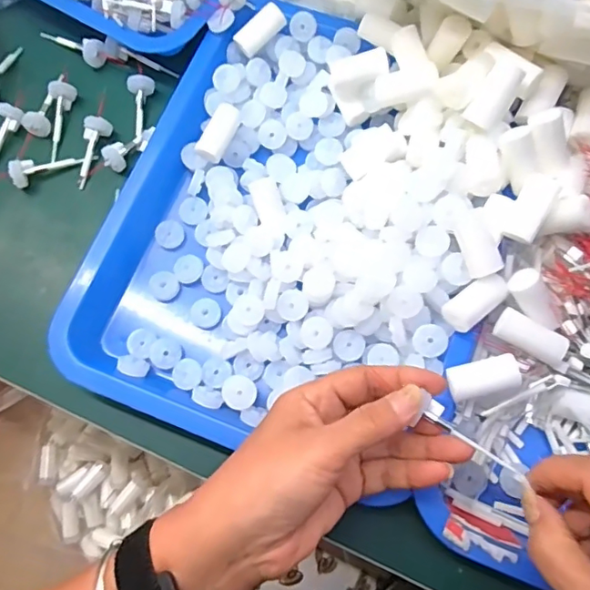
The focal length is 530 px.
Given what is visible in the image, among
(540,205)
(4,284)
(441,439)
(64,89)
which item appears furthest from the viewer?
(64,89)

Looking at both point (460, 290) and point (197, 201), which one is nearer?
point (460, 290)

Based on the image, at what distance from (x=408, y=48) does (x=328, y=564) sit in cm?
39.1

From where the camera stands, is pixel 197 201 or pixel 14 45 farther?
pixel 14 45

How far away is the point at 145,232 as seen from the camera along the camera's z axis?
0.39 metres

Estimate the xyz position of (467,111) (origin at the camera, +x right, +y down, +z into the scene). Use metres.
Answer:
(0.111, -0.118, 0.338)

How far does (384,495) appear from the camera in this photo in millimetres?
307

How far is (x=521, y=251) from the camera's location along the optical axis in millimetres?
355

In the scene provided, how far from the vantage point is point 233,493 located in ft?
0.81

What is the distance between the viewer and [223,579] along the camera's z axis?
0.25 meters

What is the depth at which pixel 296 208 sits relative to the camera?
0.38m

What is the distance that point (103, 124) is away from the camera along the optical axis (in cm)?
41.8

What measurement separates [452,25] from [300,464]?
30.1 centimetres

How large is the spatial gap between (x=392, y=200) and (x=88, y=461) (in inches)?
20.38

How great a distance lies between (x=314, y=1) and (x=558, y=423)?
1.207ft

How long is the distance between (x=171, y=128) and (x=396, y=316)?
0.711 feet

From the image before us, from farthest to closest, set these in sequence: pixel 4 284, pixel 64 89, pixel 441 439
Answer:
pixel 64 89 > pixel 4 284 > pixel 441 439

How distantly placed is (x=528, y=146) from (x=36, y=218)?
0.36 metres

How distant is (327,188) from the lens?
1.255 ft

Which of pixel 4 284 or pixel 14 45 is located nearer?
pixel 4 284

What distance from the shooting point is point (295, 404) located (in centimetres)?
27.9

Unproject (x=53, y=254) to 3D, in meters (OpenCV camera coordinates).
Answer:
(-0.183, -0.031, 0.398)

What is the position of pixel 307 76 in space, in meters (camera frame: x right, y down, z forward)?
(0.010, -0.171, 0.414)
